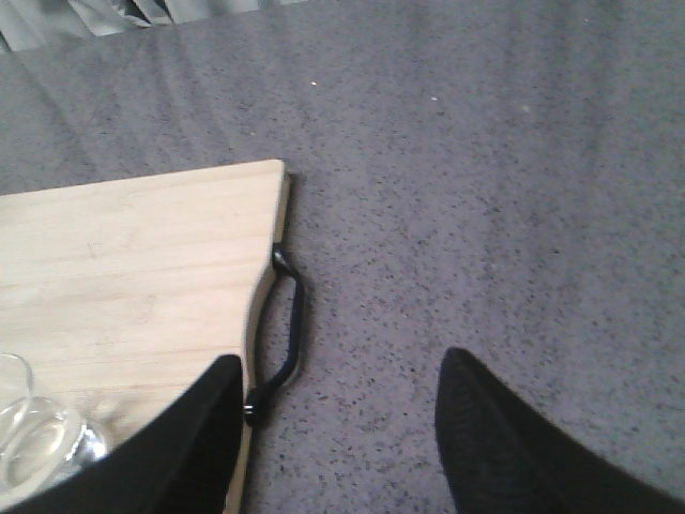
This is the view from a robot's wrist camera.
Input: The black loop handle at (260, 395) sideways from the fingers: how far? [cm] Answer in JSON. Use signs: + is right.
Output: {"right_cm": -4.1}
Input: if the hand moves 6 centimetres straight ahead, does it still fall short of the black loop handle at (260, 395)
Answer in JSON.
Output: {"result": true}
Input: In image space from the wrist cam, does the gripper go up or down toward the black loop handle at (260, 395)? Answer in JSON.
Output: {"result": "down"}
